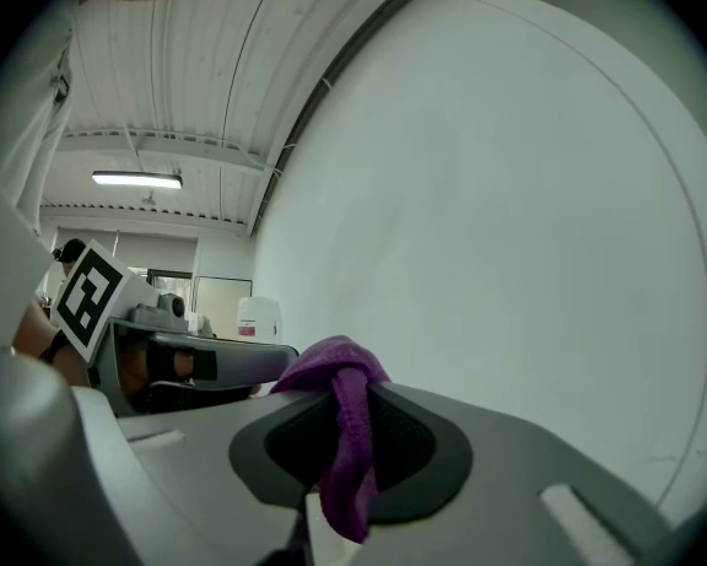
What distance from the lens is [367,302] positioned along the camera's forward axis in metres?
0.469

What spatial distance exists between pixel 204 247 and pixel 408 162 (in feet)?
14.153

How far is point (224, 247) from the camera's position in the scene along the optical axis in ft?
11.250

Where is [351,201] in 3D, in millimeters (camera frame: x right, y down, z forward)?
(-8, -264, 579)

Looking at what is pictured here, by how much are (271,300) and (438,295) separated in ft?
4.064

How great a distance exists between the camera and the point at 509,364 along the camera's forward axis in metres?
0.195

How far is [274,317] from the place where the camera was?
1.282 meters

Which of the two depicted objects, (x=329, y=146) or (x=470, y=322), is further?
(x=329, y=146)

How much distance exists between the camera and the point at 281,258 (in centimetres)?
133.4

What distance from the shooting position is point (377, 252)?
1.495ft

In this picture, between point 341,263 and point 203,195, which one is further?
point 203,195

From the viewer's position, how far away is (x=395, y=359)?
37.3 centimetres

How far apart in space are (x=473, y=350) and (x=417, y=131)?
0.488 meters

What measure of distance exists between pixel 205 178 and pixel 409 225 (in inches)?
122.97

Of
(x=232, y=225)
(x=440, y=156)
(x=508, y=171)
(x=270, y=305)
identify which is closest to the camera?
(x=508, y=171)

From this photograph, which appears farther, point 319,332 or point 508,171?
point 319,332

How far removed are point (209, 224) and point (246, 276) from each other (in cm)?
140.2

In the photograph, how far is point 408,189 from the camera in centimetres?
38.6

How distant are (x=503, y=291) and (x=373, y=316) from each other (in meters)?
0.289

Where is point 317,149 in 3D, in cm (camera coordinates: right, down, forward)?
(-22.2, -79.6, 97.2)

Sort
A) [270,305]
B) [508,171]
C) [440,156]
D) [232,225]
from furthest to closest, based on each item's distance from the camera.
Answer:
[232,225] > [270,305] > [440,156] > [508,171]

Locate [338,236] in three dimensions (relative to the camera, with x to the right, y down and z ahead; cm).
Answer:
(-5.4, -16.2, 63.4)

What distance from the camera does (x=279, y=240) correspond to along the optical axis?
1.488m
